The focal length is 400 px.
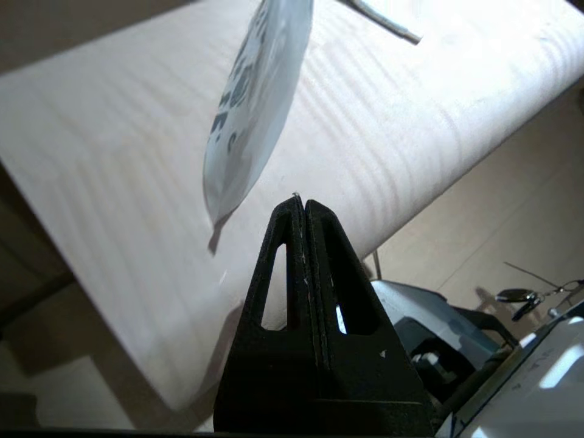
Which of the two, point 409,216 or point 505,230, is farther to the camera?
point 505,230

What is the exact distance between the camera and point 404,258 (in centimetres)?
110.6

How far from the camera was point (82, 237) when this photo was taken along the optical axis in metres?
0.192

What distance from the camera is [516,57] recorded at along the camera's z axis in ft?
1.083

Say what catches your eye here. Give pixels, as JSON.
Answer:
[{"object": "printed bag", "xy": [255, 104]}]

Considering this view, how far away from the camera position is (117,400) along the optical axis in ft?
2.953

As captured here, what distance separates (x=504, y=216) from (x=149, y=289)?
1.254m

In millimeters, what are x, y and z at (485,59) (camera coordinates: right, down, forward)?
(151, -125, 320)

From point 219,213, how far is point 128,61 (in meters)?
0.120

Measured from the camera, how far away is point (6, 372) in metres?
0.872

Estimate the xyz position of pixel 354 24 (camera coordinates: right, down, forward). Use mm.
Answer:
(47, -147, 305)

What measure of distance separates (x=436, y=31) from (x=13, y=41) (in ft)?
0.985

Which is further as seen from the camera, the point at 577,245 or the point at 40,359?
the point at 577,245

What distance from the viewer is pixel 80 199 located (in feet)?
0.656

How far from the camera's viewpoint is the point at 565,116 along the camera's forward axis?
1452mm

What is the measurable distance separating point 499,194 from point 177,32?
1.218 meters

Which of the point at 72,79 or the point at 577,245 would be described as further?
the point at 577,245

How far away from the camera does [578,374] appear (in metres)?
0.368
